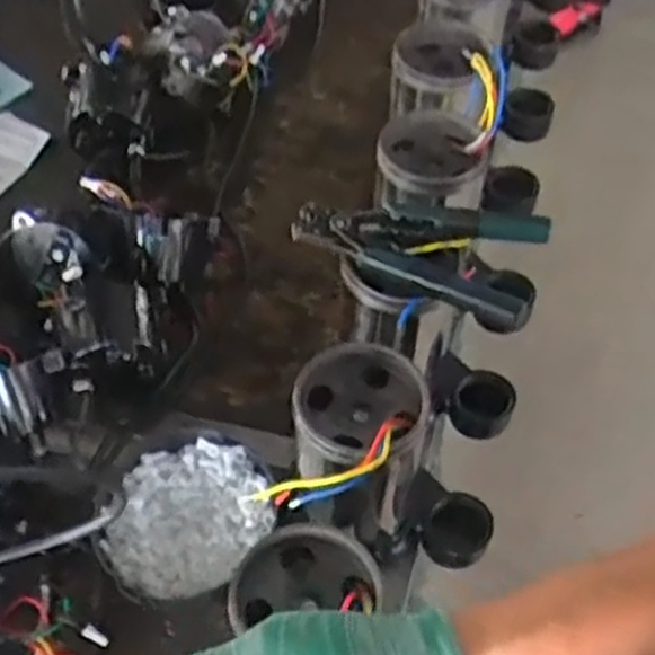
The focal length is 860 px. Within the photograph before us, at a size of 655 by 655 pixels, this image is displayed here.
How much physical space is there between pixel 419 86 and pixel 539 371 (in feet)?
3.05

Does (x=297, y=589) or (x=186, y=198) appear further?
(x=186, y=198)

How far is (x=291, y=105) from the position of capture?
3.455 feet

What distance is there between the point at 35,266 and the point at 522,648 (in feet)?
2.11

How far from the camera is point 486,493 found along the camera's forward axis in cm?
169.4

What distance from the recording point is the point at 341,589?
19.85 inches

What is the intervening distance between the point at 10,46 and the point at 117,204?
0.37m

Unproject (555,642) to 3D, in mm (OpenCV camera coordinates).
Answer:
(95, 132, 343)

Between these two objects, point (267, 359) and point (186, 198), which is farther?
point (186, 198)

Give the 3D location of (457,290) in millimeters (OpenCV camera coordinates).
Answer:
(89, -24, 593)

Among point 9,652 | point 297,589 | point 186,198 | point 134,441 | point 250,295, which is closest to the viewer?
point 297,589

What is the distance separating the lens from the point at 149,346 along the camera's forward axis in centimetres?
73.0

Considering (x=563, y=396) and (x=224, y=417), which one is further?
(x=563, y=396)

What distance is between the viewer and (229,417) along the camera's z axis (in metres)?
0.77

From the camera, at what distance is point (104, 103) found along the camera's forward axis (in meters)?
0.92

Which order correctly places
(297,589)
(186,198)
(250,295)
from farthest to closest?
1. (186,198)
2. (250,295)
3. (297,589)

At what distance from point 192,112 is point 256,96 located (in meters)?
0.08

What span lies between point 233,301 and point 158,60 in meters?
0.30

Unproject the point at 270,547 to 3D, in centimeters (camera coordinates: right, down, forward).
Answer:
(-3.5, 13.5, 51.1)

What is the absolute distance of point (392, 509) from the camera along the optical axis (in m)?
0.68

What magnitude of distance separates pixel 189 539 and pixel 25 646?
0.14m

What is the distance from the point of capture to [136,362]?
72.5 cm

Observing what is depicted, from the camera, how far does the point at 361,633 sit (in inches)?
13.40
